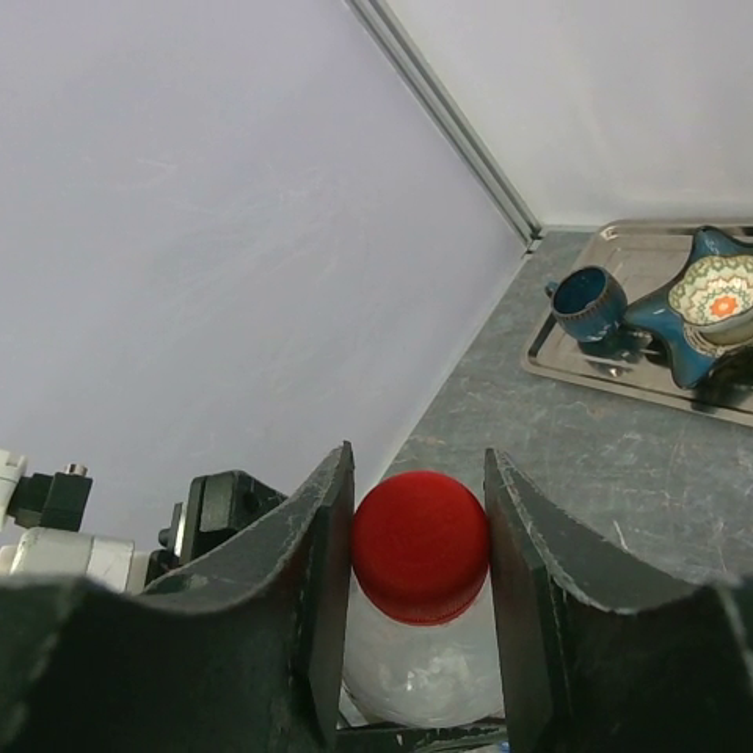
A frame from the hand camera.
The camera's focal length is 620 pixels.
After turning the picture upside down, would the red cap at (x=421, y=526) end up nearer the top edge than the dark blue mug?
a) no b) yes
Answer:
b) yes
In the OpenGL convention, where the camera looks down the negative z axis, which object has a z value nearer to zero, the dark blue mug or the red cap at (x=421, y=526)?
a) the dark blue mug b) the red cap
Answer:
b) the red cap
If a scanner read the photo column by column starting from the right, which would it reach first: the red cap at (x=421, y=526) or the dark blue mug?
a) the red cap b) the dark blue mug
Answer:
b) the dark blue mug
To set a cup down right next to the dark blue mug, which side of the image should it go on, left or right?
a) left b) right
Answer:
b) right
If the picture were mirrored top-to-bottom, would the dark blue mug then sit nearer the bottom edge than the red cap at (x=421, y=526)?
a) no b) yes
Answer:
b) yes
